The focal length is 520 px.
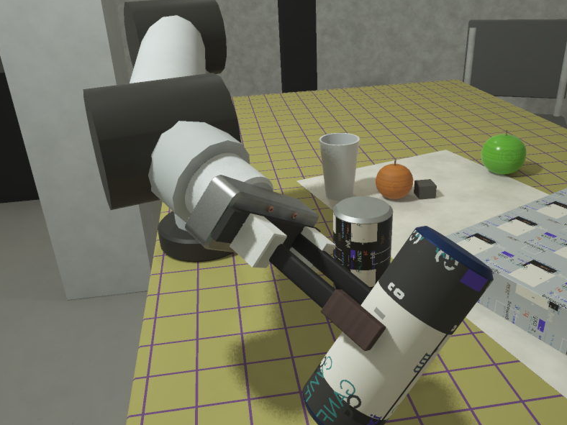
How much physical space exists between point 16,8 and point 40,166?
0.489 meters

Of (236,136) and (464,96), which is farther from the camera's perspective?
(464,96)

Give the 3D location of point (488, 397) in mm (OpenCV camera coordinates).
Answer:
(189, 171, 483)

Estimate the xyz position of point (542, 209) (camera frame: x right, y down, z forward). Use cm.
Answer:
(35.1, -0.4, 70.8)

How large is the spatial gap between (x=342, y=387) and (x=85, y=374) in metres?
1.503

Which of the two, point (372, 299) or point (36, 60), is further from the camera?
point (36, 60)

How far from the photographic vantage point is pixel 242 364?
1.763 feet

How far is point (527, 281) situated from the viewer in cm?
55.7

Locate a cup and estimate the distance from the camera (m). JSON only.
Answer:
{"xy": [339, 164], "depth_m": 0.852}

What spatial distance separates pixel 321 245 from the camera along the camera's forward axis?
389mm

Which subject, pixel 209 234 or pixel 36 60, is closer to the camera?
pixel 209 234

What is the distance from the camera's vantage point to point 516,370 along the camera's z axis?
1.680 ft

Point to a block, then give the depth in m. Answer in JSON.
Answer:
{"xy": [424, 189], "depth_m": 0.868}

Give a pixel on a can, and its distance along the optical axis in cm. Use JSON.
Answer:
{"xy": [409, 339], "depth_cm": 29.5}

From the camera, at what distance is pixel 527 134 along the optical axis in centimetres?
115.4

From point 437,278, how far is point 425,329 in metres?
0.030

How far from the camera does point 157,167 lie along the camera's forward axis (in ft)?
1.289

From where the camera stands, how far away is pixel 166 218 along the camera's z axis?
775 mm

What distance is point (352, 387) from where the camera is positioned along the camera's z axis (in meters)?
0.304

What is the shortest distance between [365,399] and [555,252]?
411 millimetres
